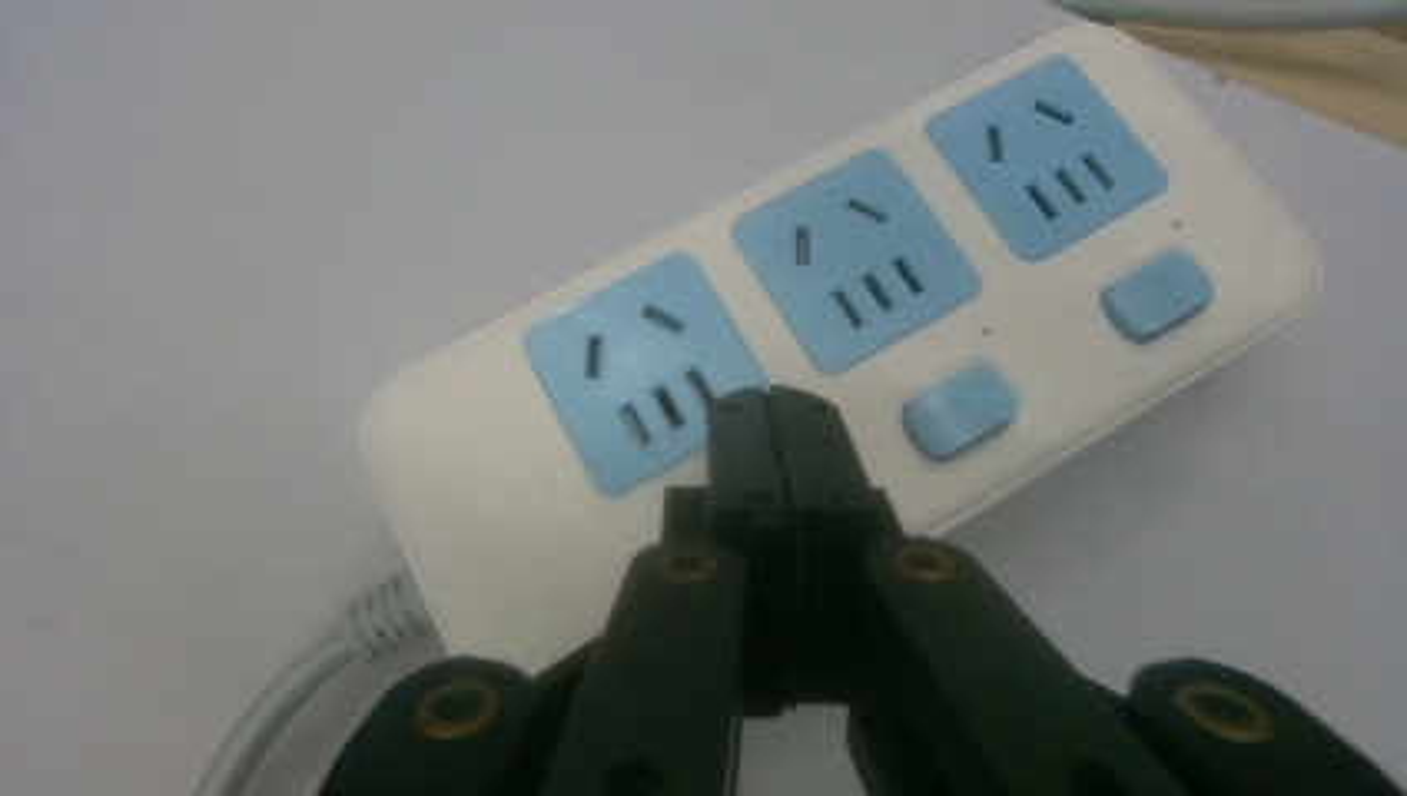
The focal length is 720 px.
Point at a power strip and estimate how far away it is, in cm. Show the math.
Position in the image: (1000, 270)
Edge pixels: (421, 580), (1237, 156)
Size in the image = sqrt((1237 - 421)^2 + (580 - 156)^2) = 920 px
True size: about 16.3 cm
Depth = focal length * true size / size in the image = 720 * 16.3 / 920 = 12.8 cm
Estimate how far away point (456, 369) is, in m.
0.13
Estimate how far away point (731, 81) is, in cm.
17.4
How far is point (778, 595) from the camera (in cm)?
7.9
